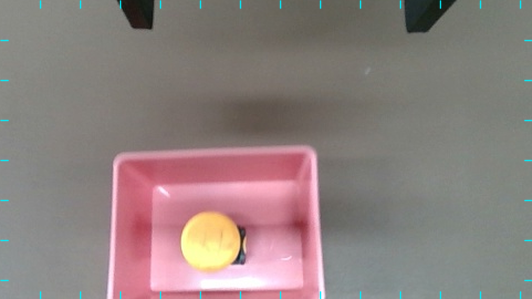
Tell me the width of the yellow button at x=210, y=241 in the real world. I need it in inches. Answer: around 1.6 inches
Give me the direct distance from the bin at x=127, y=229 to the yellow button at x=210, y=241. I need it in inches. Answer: around 3.2 inches
